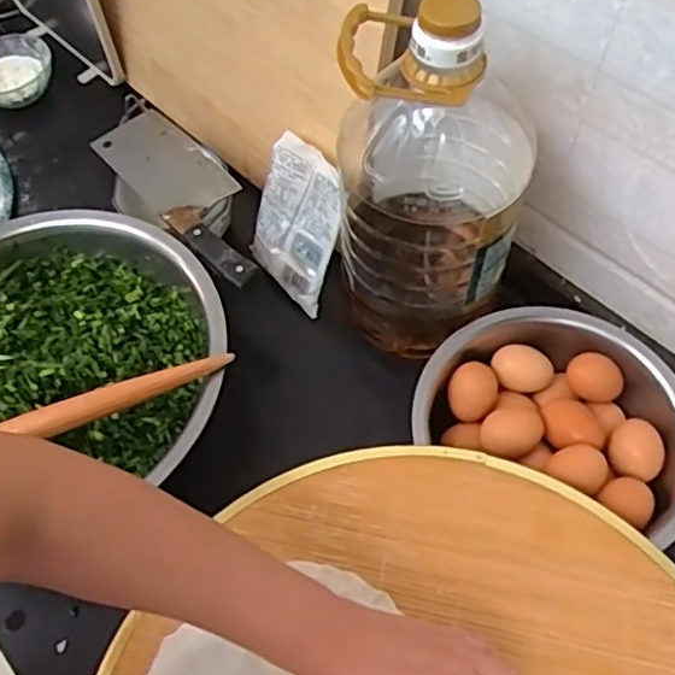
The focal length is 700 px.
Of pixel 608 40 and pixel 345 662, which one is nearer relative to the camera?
pixel 345 662

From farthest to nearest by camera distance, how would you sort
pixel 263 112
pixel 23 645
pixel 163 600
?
pixel 263 112 > pixel 23 645 > pixel 163 600

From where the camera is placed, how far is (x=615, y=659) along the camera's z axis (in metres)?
0.48

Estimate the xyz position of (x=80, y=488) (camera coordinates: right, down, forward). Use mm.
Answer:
(-129, 75, 349)

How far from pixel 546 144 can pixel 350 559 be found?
381 mm

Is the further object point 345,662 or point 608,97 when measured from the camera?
point 608,97

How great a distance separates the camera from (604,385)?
644 millimetres

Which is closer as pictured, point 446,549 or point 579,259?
point 446,549

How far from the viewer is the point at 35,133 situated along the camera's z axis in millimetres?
908

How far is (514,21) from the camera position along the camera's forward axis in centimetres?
55.5

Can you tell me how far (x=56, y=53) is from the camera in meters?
0.94

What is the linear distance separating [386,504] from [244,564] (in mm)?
175

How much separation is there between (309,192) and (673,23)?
353 mm

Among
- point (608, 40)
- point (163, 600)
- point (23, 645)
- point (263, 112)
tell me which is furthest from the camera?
point (263, 112)

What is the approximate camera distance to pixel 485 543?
20.56 inches

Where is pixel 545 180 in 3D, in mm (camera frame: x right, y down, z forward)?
(187, -142, 632)

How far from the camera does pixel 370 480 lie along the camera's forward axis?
553mm

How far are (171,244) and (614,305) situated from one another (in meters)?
0.43

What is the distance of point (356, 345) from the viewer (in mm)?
777

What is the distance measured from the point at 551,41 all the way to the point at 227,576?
455mm

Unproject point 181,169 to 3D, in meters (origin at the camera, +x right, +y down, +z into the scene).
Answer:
(-0.169, -0.182, 0.741)

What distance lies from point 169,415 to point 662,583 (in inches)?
17.22

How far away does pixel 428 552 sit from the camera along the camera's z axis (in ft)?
1.72
